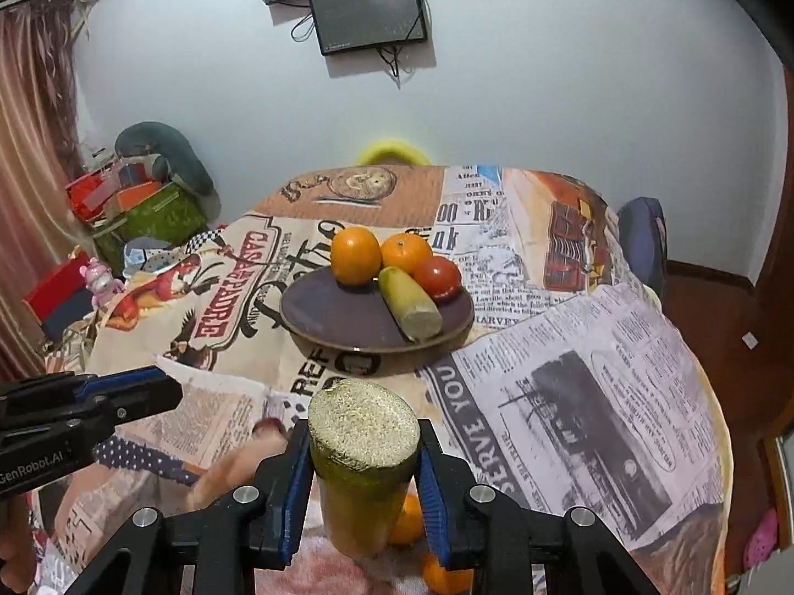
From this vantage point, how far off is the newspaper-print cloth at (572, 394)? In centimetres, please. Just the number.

24

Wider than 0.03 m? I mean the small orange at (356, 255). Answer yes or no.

Yes.

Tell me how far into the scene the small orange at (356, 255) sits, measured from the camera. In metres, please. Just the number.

0.35

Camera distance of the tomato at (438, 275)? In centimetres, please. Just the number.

33

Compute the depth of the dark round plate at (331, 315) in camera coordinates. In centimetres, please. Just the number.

35

